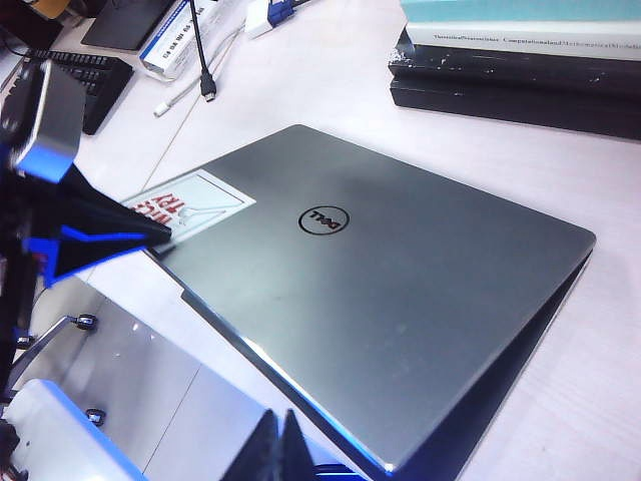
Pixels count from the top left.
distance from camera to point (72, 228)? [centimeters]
27.9 cm
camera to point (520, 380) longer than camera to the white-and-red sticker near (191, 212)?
Nope
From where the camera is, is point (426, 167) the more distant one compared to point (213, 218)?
Yep
